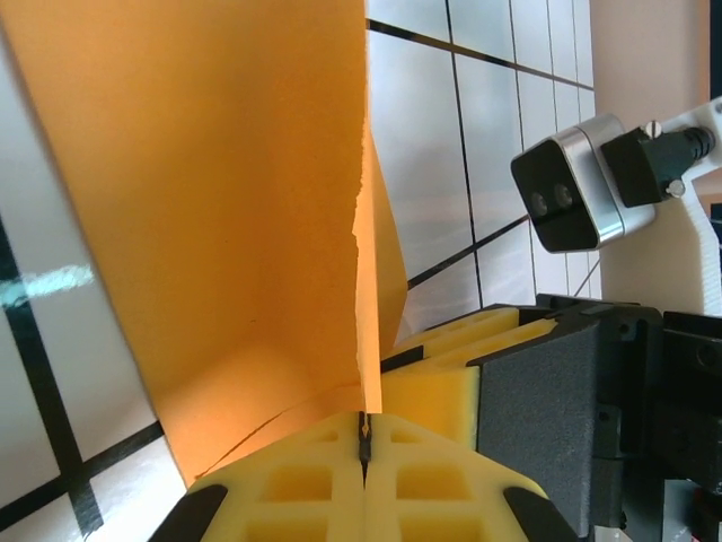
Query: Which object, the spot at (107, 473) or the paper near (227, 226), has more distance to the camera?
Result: the paper near (227, 226)
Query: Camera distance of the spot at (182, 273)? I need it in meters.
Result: 0.10 m
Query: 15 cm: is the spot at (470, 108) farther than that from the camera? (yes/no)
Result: yes
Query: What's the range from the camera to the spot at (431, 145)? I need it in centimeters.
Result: 20 cm
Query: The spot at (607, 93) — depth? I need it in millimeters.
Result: 536 mm
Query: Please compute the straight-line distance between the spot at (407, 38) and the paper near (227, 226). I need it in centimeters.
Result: 12 cm
